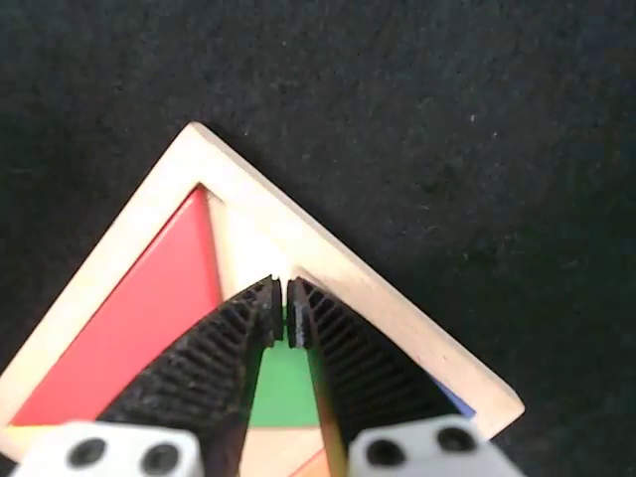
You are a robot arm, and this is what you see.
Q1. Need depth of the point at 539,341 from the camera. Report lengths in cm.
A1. About 13.6 cm.

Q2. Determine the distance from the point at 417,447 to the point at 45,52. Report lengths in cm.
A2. About 12.1 cm.

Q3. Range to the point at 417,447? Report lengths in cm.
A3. About 7.5 cm.

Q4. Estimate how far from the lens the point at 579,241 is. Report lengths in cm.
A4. About 12.5 cm.

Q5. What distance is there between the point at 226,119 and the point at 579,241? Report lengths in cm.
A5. About 10.2 cm.

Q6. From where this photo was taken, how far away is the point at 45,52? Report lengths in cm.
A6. About 11.1 cm.

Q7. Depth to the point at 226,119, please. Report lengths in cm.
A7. About 11.6 cm.

